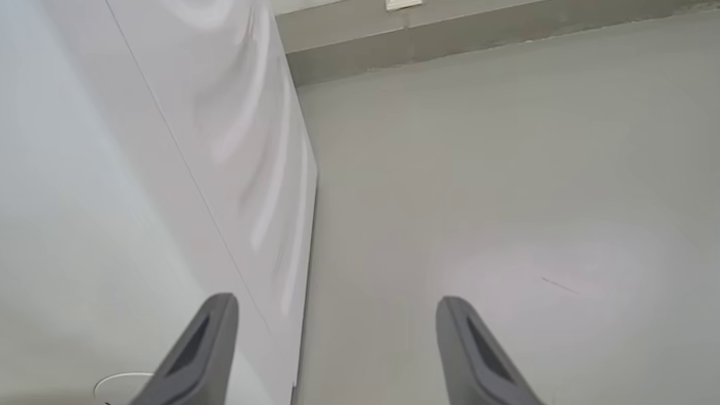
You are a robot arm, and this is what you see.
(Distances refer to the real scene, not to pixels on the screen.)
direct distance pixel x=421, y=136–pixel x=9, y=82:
63.8 centimetres
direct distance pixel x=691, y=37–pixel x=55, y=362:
100.5 centimetres
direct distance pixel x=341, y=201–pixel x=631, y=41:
58.1 centimetres
